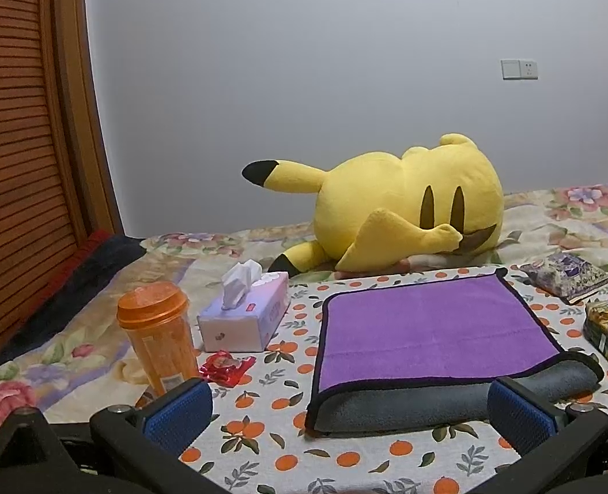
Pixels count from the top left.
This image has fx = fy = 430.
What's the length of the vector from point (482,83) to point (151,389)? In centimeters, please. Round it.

179 cm

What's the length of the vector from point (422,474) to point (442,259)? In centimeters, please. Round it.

57 cm

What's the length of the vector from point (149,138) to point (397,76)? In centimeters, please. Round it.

120 cm

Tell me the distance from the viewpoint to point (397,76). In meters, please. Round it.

1.75 m

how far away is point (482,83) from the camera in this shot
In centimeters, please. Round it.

170 cm

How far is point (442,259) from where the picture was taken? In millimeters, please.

829 mm

